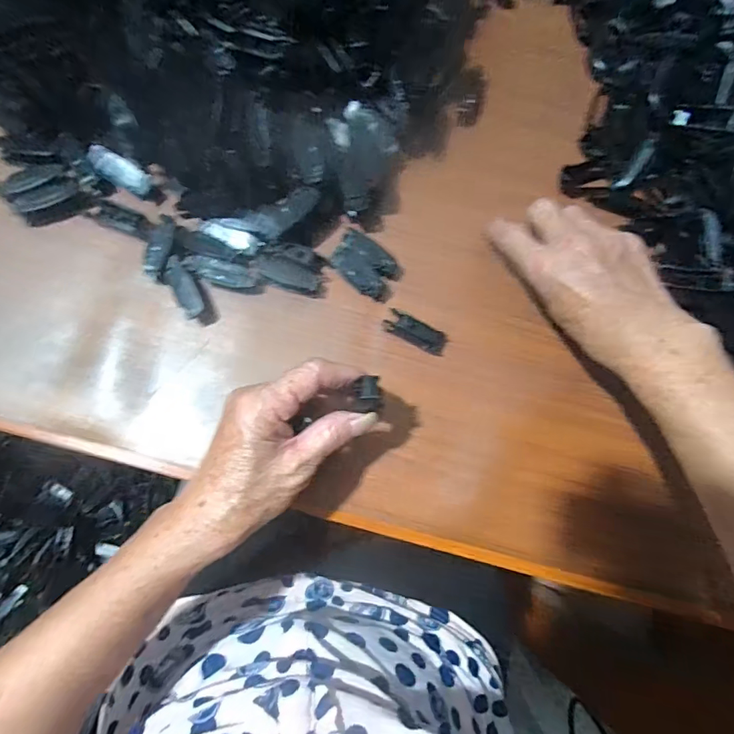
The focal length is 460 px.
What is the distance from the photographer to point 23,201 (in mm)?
344

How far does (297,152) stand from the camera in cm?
33.7

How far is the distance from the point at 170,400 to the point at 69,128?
21.5 cm

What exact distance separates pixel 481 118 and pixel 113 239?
0.324m

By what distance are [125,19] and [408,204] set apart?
0.756 feet

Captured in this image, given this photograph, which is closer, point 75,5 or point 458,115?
point 75,5

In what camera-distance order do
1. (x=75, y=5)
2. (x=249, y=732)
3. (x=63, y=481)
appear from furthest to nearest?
(x=63, y=481) > (x=75, y=5) > (x=249, y=732)

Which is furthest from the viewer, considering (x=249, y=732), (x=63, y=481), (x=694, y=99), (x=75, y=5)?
(x=63, y=481)

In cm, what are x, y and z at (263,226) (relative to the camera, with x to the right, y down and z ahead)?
(-7.7, -10.4, 34.0)

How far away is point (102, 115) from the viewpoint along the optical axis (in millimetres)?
327

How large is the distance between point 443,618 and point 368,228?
351mm

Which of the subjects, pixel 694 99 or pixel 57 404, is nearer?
pixel 57 404

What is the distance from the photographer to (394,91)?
0.361m

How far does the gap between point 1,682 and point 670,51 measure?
647mm

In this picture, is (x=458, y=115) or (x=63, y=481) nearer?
(x=458, y=115)

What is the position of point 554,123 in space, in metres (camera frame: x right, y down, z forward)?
(0.168, -0.218, 0.410)

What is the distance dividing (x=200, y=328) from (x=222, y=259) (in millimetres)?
54

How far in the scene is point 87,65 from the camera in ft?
1.034

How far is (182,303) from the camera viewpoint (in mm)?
339

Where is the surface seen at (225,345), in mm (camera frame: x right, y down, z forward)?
(-107, -16, 348)

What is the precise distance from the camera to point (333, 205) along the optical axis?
35.8 cm

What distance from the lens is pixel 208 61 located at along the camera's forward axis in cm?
31.3

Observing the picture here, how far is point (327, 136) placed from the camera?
0.345 metres
